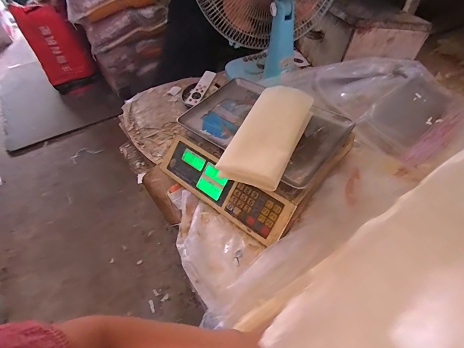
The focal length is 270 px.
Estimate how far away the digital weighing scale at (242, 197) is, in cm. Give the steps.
Endpoints: (179, 116), (303, 208)
Actual span: about 35.6 cm
Span in the image = sqrt((303 - 179)^2 + (208 - 116)^2) = 154 px
Distance from the camera = focal length * actual span / span in the image = 270 * 35.6 / 154 = 62.4 cm
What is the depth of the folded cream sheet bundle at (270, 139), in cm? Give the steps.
Endpoints: (290, 87), (243, 183)
Actual span: about 20.6 cm
Span in the image = sqrt((290 - 243)^2 + (183 - 87)^2) = 107 px
Distance from the camera = focal length * actual span / span in the image = 270 * 20.6 / 107 = 52.0 cm
